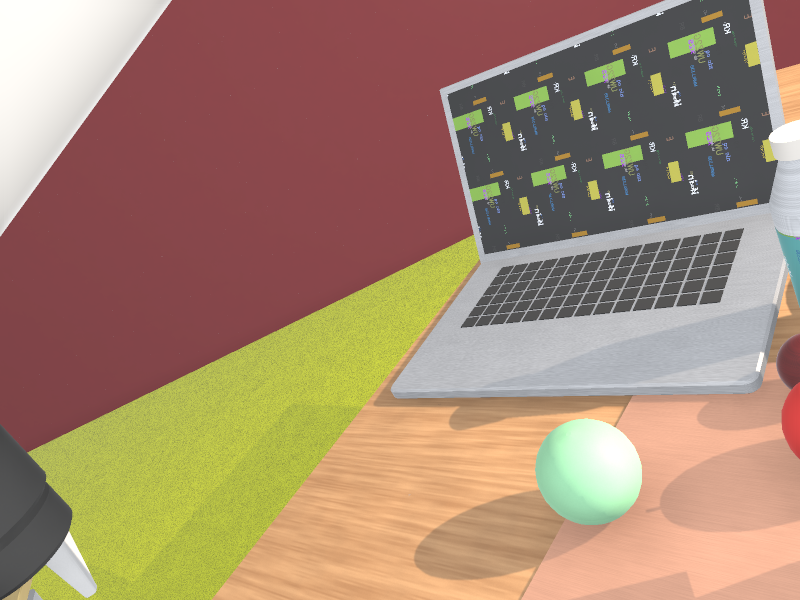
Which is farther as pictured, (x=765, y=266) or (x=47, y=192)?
(x=47, y=192)

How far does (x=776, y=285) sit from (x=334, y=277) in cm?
285.3

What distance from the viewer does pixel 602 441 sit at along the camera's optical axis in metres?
0.427

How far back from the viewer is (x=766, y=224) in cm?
62.1

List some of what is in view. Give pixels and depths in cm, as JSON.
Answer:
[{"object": "ball", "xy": [588, 472], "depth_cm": 41.9}]

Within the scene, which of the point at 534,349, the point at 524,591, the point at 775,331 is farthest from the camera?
the point at 534,349

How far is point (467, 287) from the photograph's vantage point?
0.811m

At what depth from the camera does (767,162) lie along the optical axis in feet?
2.048

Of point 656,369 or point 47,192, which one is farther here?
point 47,192

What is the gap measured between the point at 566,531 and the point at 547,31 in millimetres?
2750

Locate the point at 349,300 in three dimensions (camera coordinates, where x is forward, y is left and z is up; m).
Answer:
(3.317, 0.241, -0.002)

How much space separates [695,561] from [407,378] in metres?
0.353

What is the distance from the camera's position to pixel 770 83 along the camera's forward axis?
60.8 centimetres

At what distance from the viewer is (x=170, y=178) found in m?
3.112

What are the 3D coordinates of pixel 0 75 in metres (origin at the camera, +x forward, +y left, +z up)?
(0.212, 0.121, 0.068)

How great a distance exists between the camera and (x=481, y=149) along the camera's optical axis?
808 millimetres

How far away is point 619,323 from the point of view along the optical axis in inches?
23.84

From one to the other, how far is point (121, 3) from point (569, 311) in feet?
1.709
